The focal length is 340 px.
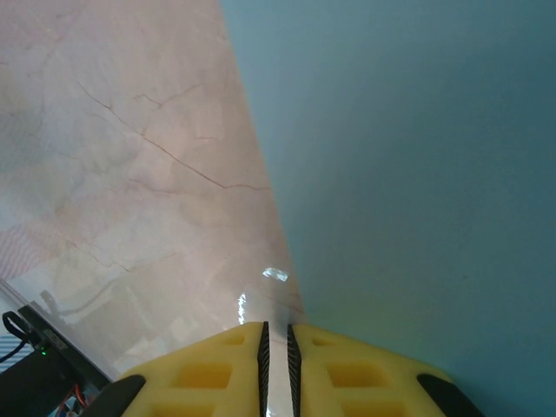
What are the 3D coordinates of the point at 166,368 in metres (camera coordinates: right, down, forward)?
(-0.021, 0.031, 0.065)

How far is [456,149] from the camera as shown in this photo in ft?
0.156

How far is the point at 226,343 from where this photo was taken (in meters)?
0.076

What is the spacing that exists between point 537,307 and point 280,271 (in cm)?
5.0

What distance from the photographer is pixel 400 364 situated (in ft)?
0.214

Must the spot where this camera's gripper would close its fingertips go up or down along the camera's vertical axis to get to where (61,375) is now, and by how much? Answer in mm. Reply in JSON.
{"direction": "down", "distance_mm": 131}

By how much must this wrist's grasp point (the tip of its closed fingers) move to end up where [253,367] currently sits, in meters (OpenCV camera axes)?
(-0.005, -0.005, -0.027)

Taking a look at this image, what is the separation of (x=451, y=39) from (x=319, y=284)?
5.3 cm

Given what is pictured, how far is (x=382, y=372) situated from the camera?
6.5 cm

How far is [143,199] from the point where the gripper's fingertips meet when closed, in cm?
6.0

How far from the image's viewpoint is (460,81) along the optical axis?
1.72 inches

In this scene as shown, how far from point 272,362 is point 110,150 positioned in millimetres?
85

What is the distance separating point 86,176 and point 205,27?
90 millimetres

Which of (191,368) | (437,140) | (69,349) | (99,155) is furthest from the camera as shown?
(69,349)

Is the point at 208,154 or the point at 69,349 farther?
the point at 69,349

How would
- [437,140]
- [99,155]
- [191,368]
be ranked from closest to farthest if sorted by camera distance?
[437,140]
[191,368]
[99,155]

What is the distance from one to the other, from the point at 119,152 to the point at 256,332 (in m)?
0.069

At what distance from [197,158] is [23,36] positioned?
80 millimetres

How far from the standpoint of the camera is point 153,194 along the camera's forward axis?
0.342ft

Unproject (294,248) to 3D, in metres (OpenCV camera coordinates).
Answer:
(0.005, 0.009, 0.077)

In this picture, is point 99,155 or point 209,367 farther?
point 99,155

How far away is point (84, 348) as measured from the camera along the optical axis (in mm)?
306

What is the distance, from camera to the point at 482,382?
6.2 cm

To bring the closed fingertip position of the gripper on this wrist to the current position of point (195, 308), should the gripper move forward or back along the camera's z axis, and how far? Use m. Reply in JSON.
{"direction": "forward", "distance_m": 0.030}

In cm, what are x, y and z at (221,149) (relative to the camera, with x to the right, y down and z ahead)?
(-1.2, -1.4, 7.7)

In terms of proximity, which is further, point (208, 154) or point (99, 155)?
point (99, 155)

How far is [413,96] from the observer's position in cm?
4.8
